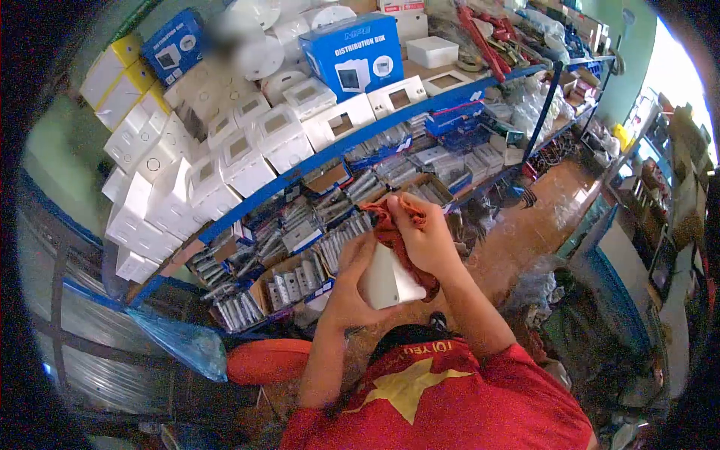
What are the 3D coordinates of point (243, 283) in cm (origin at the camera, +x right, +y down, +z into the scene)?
(-50.1, 23.1, 78.5)

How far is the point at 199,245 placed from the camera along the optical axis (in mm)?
696

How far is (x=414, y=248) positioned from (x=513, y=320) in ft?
3.35

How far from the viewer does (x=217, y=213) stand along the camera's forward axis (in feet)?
1.08

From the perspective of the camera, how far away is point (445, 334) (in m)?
0.54

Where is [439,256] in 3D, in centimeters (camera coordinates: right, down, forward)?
(8.6, 4.0, 28.4)

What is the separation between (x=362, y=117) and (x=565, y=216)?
2011 millimetres

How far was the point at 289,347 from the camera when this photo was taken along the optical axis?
2.302ft

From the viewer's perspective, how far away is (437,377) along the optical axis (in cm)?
30.1

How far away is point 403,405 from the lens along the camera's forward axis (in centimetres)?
23.9

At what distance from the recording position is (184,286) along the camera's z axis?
0.66 metres

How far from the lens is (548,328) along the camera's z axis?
0.81 m

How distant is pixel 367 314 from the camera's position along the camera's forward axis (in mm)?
296

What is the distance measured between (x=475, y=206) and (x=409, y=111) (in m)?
1.11

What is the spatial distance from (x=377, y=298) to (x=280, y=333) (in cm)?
60.9

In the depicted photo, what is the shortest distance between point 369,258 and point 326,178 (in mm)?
564

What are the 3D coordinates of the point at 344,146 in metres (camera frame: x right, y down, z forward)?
(-0.047, -0.136, 0.384)
